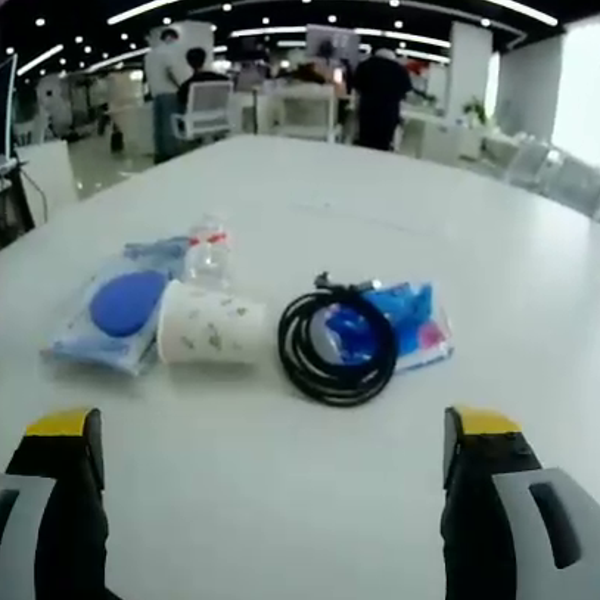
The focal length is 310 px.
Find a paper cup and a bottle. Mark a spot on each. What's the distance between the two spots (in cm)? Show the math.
Paper cup: pixel (205, 326), depth: about 22.9 cm
Bottle: pixel (208, 254), depth: about 31.8 cm
Difference across the image: about 6.2 cm
Depth difference = 31.8 - 22.9 = 8.9 cm
Straight-line distance = sqrt(difference across the image^2 + depth difference^2) = sqrt(6.2^2 + 8.9^2) = 10.8 cm
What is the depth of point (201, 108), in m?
2.571
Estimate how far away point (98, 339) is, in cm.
26.0
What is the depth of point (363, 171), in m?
0.736
